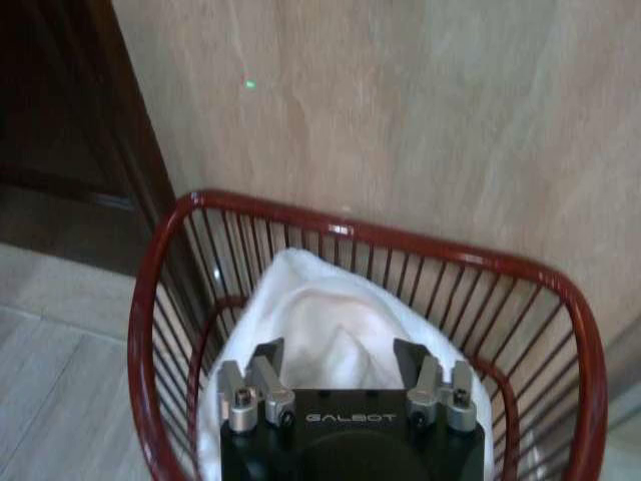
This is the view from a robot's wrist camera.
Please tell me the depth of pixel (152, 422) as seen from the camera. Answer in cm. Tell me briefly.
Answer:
Looking through the camera, pixel (152, 422) is about 24.9 cm away.
